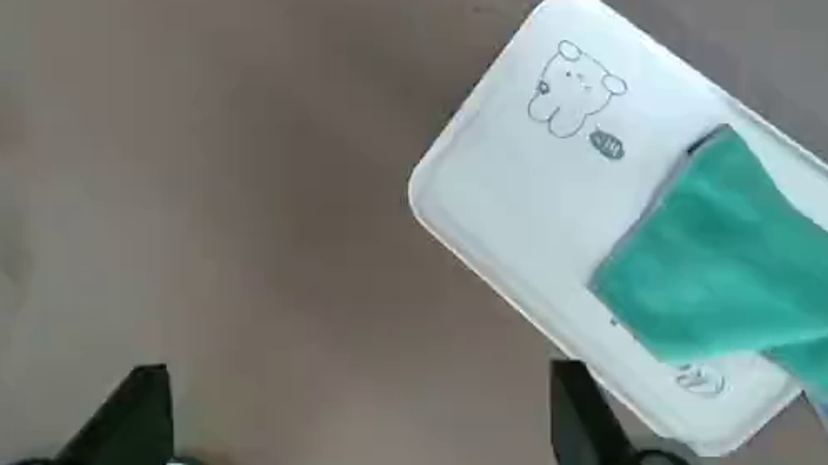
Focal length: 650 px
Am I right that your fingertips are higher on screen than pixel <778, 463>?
Yes.

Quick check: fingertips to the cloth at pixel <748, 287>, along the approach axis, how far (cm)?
The forward offset of the cloth at pixel <748, 287> from the gripper's fingertips along the gripper's pointing direction is 25.0 cm.

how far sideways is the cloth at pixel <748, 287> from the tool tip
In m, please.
The off-center distance of the cloth at pixel <748, 287> from the gripper centerline is 0.230 m right.

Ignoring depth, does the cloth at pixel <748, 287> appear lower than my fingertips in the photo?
No.

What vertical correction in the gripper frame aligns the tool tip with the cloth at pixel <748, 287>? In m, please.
For the arm to point straight at the cloth at pixel <748, 287>, its up/down shift in the tool frame is 0.070 m down.

